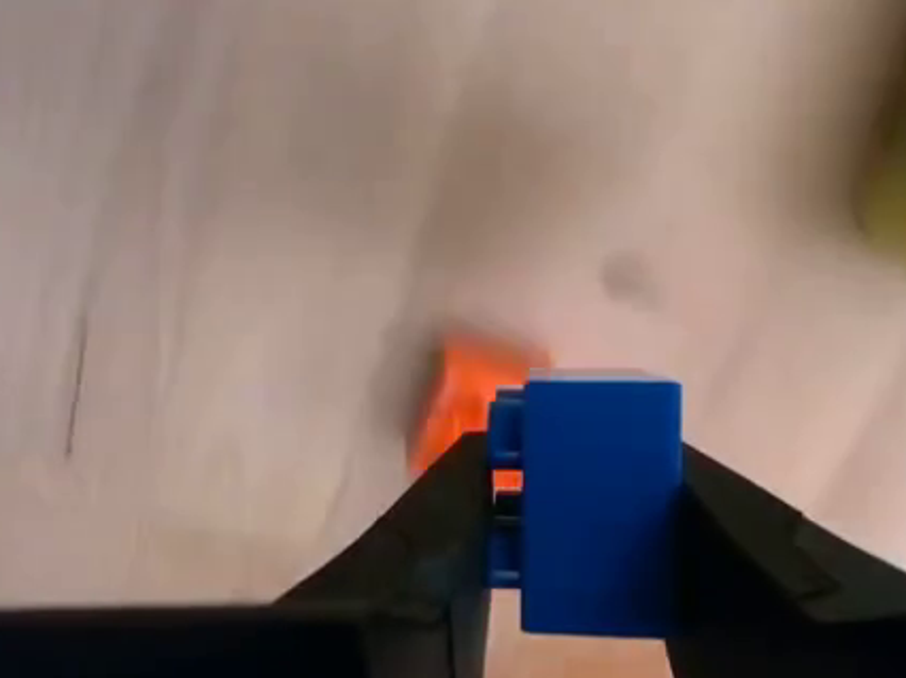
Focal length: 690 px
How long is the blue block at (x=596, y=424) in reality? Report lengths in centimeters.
3.1 cm
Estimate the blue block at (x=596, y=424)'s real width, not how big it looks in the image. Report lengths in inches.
0.8 in
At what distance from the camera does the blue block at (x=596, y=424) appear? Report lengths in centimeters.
8.2 cm
